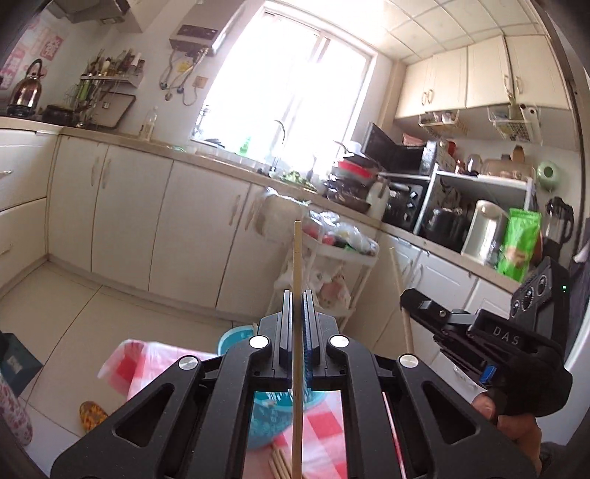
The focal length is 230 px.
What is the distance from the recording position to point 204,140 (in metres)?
1.332

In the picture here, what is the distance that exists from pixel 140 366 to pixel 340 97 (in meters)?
1.991

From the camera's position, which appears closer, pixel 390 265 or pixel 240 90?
pixel 390 265

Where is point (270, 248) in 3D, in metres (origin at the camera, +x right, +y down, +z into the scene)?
(-0.105, 0.040, 1.072)

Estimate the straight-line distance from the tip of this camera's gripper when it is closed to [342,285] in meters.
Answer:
0.989

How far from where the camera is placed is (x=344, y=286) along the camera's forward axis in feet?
3.512

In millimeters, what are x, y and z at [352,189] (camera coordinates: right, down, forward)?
(344, -290, 1263)

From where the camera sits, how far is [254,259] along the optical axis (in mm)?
1068

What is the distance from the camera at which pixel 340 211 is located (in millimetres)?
1116

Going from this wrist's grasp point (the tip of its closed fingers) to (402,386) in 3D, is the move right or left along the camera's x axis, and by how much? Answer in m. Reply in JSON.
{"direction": "right", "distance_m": 0.036}

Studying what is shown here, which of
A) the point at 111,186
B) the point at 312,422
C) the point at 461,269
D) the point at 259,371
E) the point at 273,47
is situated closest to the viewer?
the point at 259,371

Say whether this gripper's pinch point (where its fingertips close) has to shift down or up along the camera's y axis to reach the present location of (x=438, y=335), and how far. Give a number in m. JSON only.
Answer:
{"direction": "down", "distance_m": 0.046}

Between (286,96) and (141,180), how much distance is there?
120.2 centimetres

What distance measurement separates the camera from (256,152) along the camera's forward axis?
4.894 feet

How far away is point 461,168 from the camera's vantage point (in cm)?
101.6

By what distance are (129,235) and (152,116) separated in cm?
80.0

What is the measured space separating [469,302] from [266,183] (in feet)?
3.192

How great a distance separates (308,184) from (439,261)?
2.443 feet

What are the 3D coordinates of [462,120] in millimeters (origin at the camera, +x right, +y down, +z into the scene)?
(1089, -766, 1004)

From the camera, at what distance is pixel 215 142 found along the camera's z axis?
1.366 meters

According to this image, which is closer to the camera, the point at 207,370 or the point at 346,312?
the point at 207,370

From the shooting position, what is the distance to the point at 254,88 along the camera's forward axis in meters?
1.365

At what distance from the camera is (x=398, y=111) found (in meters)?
1.506

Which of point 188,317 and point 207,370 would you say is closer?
point 207,370

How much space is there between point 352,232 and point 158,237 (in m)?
0.855

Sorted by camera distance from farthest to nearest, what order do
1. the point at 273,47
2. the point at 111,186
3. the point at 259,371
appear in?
the point at 273,47 → the point at 111,186 → the point at 259,371

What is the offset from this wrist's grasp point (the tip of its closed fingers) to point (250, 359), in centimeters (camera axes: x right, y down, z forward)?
(-1.5, 0.7, -6.0)
